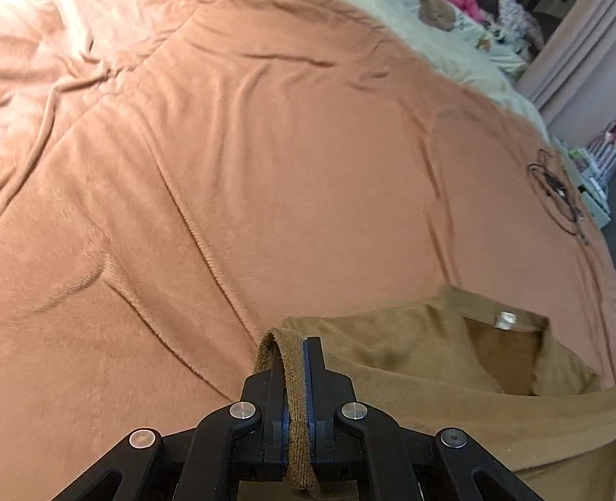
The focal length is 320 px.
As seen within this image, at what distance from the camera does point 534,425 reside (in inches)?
7.30

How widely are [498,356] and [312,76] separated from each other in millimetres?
428

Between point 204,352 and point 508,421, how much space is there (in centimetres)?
22.3

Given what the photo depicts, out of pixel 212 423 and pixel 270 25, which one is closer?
pixel 212 423

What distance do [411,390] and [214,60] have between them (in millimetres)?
431

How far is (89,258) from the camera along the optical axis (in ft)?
0.57

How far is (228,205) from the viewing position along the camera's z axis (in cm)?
24.1

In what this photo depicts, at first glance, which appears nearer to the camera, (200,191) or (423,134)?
(200,191)

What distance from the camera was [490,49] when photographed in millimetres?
1074

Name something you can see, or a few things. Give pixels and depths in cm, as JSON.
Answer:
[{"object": "blanket", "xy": [187, 161], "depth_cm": 25.1}, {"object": "white neck label", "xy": [506, 319], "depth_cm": 28.2}, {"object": "tan V-neck garment", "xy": [396, 344], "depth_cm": 22.0}]

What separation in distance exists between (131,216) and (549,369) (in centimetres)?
41.7

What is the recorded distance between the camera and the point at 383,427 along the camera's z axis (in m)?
0.07

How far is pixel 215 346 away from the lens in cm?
17.9

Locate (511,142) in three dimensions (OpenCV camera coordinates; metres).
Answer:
(0.478, -0.254, 0.619)

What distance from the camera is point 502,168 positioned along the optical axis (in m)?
0.52

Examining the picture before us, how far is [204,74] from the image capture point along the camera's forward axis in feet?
1.11

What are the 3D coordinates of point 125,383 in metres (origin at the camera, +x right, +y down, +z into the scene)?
(-0.099, 0.072, 0.146)

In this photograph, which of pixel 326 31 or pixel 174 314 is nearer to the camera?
pixel 174 314
